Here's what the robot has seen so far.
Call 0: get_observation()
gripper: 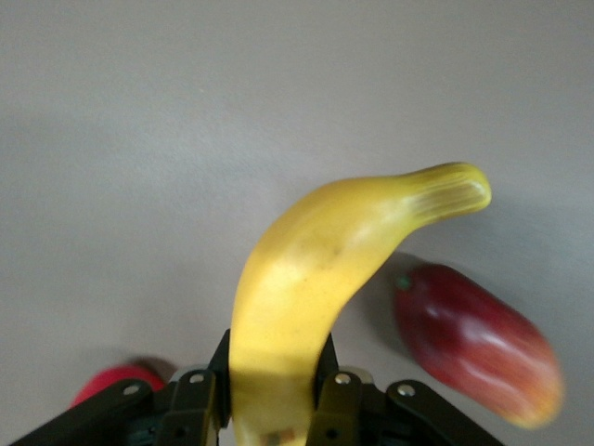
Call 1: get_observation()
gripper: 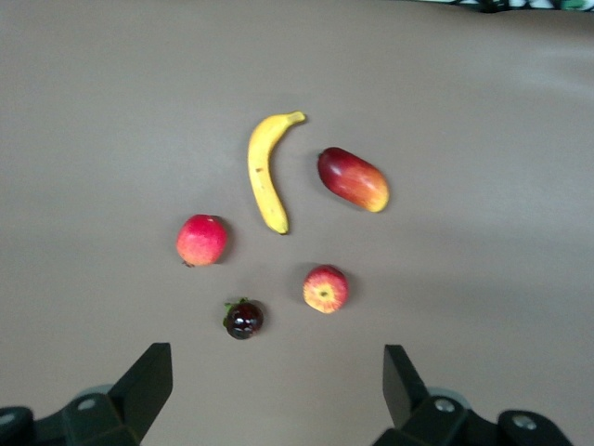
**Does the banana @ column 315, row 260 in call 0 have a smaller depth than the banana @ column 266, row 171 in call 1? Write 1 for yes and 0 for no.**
1

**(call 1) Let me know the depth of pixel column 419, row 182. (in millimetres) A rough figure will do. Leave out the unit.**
559

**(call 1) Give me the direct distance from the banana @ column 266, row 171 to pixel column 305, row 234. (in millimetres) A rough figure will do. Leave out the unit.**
120

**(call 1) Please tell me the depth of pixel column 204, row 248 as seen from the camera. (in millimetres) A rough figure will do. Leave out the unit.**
543

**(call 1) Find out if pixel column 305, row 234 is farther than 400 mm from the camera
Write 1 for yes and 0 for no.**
1

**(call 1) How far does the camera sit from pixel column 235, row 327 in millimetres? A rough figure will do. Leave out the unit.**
561

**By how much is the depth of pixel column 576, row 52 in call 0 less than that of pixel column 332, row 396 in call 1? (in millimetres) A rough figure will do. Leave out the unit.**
376

